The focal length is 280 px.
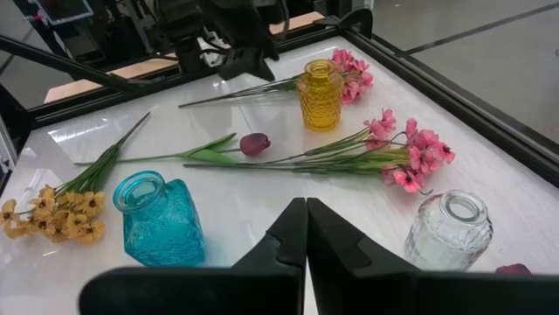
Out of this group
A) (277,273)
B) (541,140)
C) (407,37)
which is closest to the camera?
(277,273)

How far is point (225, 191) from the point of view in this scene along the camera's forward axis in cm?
40.0

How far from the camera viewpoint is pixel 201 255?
1.020 ft

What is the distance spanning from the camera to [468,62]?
1.977 metres

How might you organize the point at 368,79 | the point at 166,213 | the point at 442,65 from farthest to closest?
the point at 442,65, the point at 368,79, the point at 166,213

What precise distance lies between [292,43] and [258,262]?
673 mm

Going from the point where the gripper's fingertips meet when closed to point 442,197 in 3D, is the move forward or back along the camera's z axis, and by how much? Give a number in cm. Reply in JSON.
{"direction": "forward", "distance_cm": 13.9}

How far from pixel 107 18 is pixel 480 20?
318.9 centimetres

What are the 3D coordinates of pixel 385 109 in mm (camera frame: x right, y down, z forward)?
(177, -83, 476)

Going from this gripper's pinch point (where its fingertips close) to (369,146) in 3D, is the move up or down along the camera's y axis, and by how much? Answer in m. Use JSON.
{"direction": "up", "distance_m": 0.036}

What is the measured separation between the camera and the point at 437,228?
0.245 meters

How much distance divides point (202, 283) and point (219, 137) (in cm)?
46.0

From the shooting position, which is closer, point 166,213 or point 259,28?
point 166,213

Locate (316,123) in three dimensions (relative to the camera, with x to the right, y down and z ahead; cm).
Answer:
(5.6, -5.6, 45.0)

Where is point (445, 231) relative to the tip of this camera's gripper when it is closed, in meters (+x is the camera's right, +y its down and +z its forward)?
(0.130, 0.043, 0.130)

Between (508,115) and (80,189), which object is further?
(508,115)

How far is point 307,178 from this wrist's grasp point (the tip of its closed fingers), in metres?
0.290

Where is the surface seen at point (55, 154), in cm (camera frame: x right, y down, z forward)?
(-41.2, -0.8, 51.0)

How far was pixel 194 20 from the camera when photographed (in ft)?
1.783

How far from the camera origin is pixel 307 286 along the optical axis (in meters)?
0.297

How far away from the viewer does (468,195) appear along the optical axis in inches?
9.49

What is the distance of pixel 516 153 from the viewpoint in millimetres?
372

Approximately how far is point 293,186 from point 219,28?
0.817ft

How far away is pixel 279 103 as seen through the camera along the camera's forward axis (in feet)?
1.729

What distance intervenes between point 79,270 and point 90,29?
255.8cm

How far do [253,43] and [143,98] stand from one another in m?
0.325

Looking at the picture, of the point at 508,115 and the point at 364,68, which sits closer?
the point at 364,68
